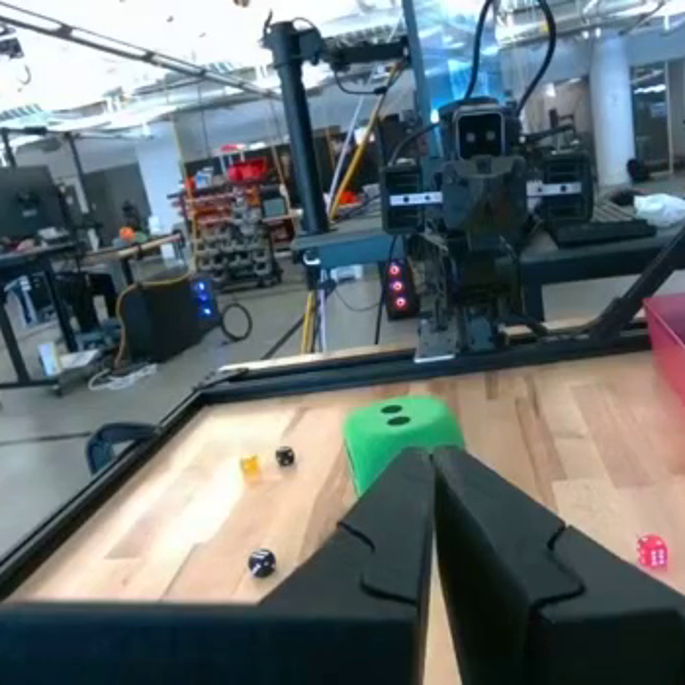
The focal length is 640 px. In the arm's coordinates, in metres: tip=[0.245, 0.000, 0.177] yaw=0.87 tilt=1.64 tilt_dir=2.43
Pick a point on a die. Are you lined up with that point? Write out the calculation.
Die: at (650, 547)
Spot straight below the gripper: below the image
Gap right in the image: about 0.120 m
Gap up in the image: about 0.232 m
Image right, in the arm's axes = (cos(yaw), sin(yaw)) = (cos(0.87), sin(0.87)) = (0.645, 0.764)
Image up, in the arm's axes = (-sin(yaw), cos(yaw)) = (-0.764, 0.645)
Move = gap right * image right + gap up * image up = 0.120 * (0.645, 0.764) + 0.232 * (-0.764, 0.645) = (-0.100, 0.241) m
Target = tip + move = (0.245, 0.000) + (-0.100, 0.241) = (0.145, 0.241) m
Distance to move = sqrt((-0.100)^2 + 0.241^2) = 0.261 m
Lined up (within 0.02 m)? 0.261 >= 0.02, so no
